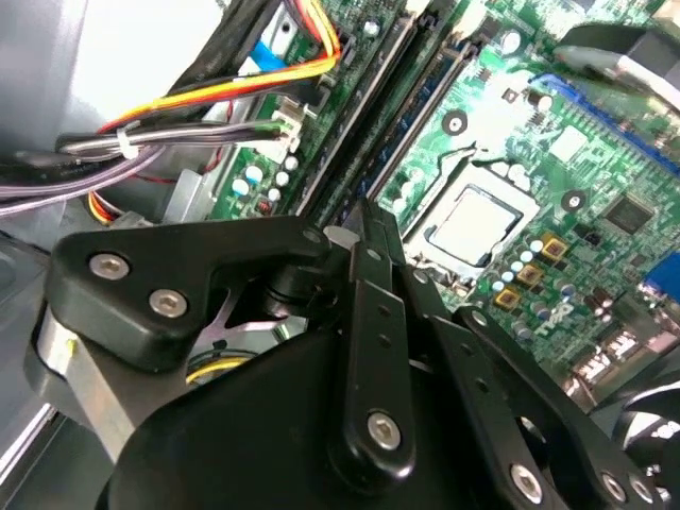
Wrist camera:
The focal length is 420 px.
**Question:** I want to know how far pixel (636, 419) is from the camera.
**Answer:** Approx. 20.0 cm

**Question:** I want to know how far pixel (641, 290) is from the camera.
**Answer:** Approx. 23.4 cm

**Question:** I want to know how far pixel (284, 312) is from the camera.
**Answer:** Approx. 11.3 cm

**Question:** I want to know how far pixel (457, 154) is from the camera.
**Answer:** Approx. 19.8 cm

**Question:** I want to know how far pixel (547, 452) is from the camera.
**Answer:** Approx. 9.4 cm

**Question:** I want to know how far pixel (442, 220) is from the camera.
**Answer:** Approx. 21.1 cm

